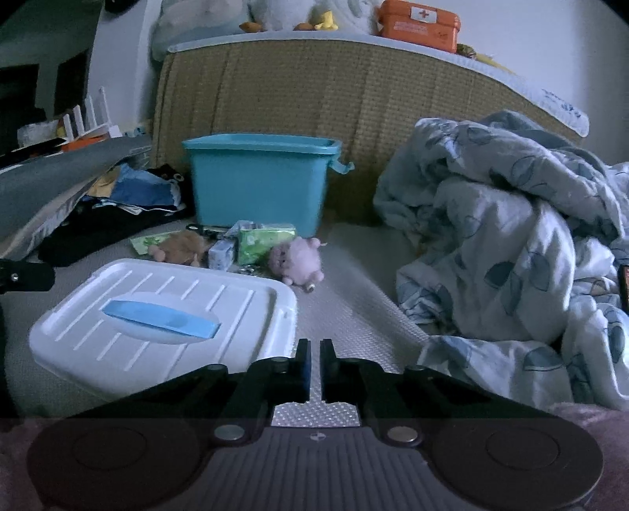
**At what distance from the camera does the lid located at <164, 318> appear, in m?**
Around 0.25 metres.

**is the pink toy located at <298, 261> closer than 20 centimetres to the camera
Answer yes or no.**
no

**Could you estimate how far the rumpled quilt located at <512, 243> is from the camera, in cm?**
Approximately 24 centimetres.

